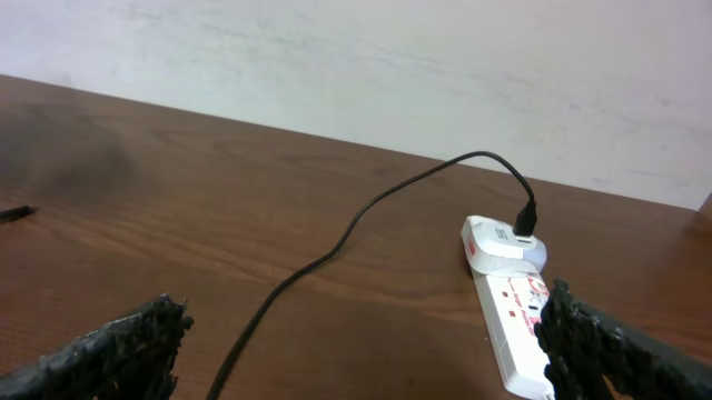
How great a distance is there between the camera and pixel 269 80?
575mm

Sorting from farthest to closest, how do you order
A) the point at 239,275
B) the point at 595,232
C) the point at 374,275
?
the point at 595,232 > the point at 374,275 > the point at 239,275

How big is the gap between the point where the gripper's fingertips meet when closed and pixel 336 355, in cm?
18.9

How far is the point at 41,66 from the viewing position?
0.599m

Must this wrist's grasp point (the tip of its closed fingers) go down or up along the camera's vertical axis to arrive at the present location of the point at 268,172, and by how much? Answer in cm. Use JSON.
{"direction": "up", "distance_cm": 6.9}

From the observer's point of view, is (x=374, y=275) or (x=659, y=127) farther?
(x=659, y=127)

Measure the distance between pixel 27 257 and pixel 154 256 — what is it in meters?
0.100

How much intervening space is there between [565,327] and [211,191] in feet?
1.345

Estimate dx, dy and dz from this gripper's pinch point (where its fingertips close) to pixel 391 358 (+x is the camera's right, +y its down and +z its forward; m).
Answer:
(0.029, 0.085, 0.174)

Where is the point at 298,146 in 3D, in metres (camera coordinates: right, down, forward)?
(-0.085, -0.082, 0.567)

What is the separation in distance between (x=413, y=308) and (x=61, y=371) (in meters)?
0.279

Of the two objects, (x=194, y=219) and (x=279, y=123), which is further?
(x=279, y=123)

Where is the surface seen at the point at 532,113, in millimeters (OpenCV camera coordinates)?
(282, -133, 565)

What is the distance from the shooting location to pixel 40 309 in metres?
0.265

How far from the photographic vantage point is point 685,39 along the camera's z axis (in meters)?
0.493

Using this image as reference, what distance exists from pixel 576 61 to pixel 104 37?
72.2cm

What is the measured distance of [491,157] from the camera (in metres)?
0.584

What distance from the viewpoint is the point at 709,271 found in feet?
1.365

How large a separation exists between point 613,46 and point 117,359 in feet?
2.134

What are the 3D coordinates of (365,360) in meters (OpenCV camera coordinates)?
(0.009, 0.119, 0.264)

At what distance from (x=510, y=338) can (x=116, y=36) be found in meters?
0.675

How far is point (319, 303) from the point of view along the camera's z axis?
30.5 centimetres

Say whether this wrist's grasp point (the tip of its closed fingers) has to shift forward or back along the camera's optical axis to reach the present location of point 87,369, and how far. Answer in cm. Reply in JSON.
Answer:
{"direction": "back", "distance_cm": 2.8}

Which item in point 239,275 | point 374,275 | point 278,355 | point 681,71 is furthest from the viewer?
point 681,71

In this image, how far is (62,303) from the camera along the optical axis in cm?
27.2

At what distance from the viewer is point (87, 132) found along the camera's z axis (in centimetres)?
51.6

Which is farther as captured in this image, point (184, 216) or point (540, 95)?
point (540, 95)
